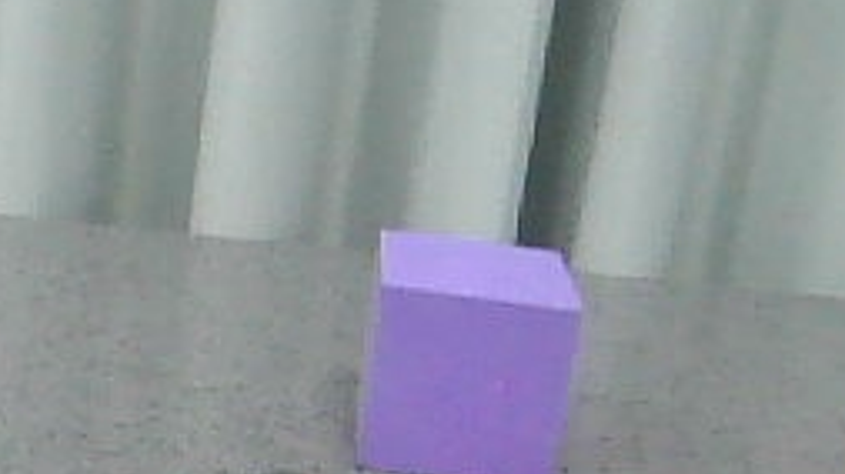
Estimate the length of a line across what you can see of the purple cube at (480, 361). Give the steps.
Physical size: about 6.1 cm
Edges: (369, 348), (572, 372)
Apparent size = sqrt((572 - 369)^2 + (372 - 348)^2) = 204 px
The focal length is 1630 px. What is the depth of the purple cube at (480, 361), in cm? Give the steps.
Depth = focal length * physical size / apparent size = 1630 * 6.1 / 204 = 48.7 cm
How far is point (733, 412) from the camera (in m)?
0.590
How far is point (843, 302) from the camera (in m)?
0.740
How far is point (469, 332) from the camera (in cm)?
49.0
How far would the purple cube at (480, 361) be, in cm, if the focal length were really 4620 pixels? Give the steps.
Depth = focal length * physical size / apparent size = 4620 * 6.1 / 204 = 138.1 cm
